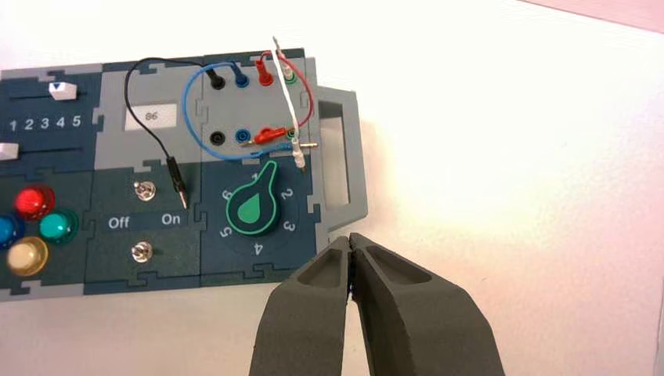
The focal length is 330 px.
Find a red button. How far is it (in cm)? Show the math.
Location: (35, 199)
Endpoints: (34, 186), (34, 220)
Size in the image = 220 - 186 = 34 px
True size ≈ 3.0 cm
Depth = focal length * true size / size in the image = 330 * 3.0 / 34 = 29.1 cm
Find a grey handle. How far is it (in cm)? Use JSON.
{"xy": [337, 101], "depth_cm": 31.3}
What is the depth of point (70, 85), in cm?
31.0
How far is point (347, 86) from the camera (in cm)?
40.7
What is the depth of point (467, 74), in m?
0.41
